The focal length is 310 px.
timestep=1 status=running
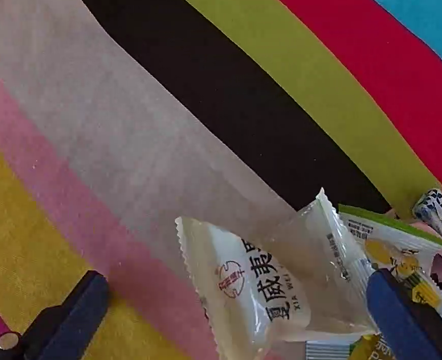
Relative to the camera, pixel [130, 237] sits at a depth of 125 millimeters.
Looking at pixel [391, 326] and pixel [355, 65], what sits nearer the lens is pixel [391, 326].
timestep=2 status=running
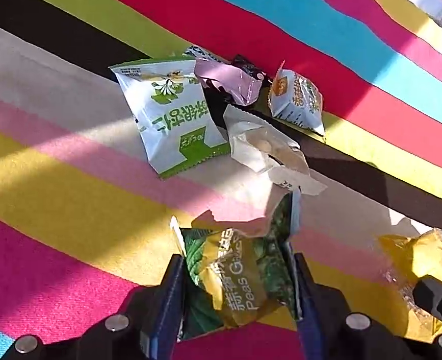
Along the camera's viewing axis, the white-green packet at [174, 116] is 171 millimeters out.
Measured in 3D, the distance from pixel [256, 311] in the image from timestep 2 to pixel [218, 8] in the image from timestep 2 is 276 millimeters.
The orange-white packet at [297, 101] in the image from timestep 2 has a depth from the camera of 242 millimeters.
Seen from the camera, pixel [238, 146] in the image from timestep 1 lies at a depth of 151 millimeters.
